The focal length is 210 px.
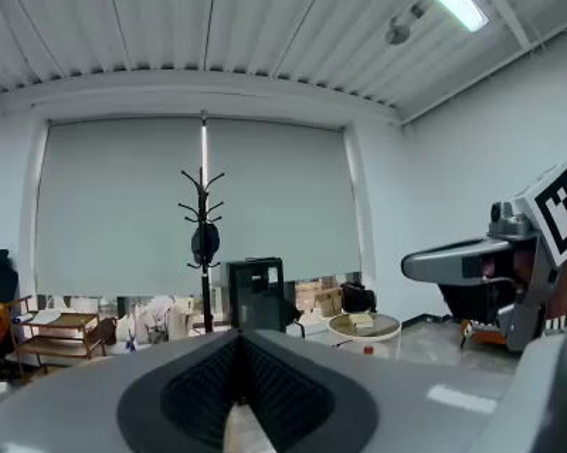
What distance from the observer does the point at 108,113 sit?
1591 mm

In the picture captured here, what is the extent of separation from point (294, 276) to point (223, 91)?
2020 mm

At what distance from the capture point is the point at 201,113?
1994mm

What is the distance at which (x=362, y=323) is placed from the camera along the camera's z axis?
165.6 cm

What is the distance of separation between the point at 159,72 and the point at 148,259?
1.842m

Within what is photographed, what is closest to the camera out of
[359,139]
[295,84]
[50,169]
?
[50,169]

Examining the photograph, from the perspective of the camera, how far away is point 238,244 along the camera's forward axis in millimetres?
1997

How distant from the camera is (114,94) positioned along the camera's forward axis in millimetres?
1458

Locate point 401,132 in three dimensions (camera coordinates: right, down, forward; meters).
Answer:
(1.803, -1.384, 2.961)

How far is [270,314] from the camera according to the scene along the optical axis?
4.699 ft

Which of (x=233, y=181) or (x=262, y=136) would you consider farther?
(x=262, y=136)

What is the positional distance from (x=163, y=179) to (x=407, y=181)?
3.013m

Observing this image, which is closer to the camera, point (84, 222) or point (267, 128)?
point (84, 222)

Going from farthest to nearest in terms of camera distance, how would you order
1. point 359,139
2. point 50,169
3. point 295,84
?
1. point 359,139
2. point 295,84
3. point 50,169

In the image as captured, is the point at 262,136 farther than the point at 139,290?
Yes

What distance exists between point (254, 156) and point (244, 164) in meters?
0.154

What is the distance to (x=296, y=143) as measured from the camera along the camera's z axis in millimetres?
2419

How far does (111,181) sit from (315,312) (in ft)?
7.996

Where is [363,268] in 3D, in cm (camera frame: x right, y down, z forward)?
(96.1, 49.1, 252.3)

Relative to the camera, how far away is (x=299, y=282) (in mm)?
2249

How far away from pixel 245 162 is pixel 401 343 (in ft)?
8.468

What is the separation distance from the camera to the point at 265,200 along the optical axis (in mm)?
2167

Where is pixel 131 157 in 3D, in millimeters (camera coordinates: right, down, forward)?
(-1452, -689, 1690)
